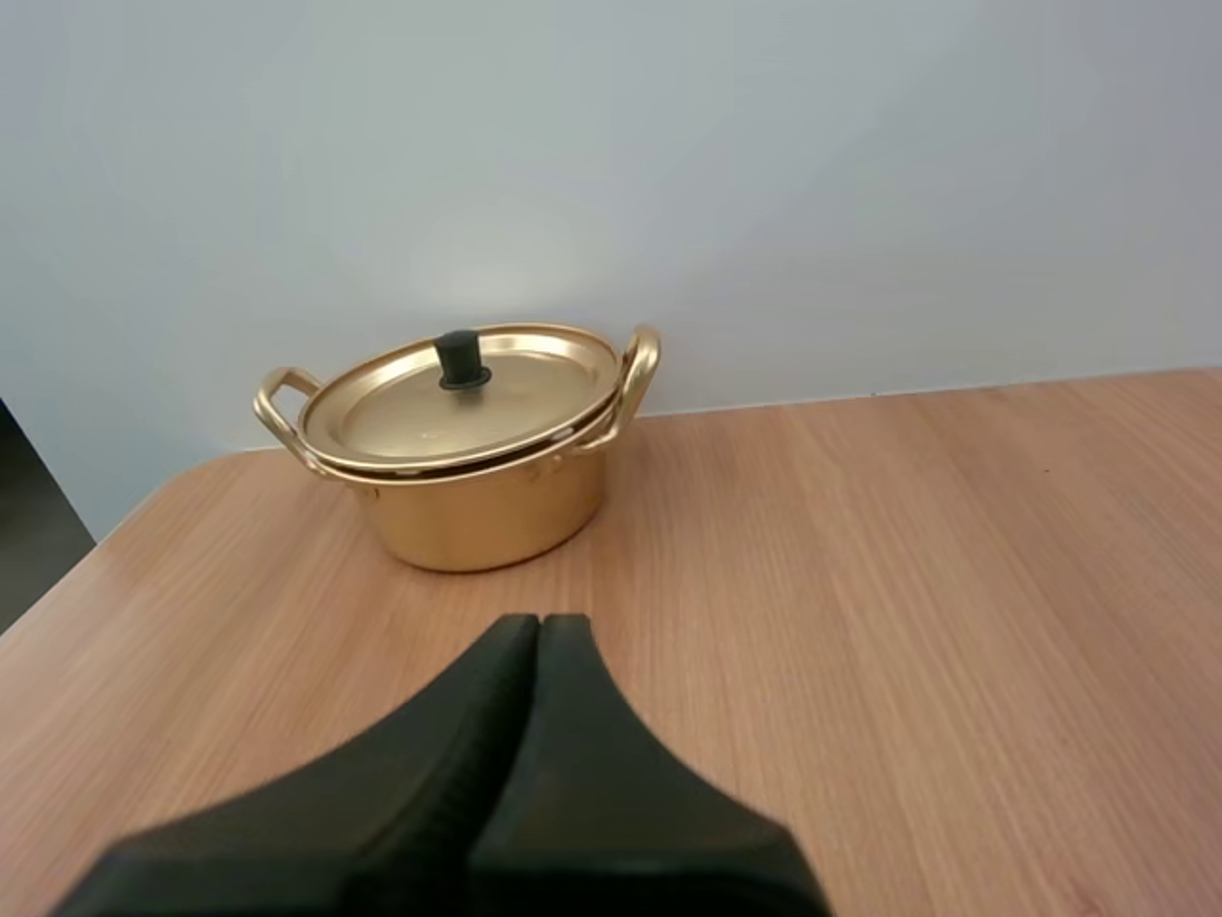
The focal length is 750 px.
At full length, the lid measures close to 15.7 centimeters.
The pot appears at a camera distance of 32.0 centimeters.
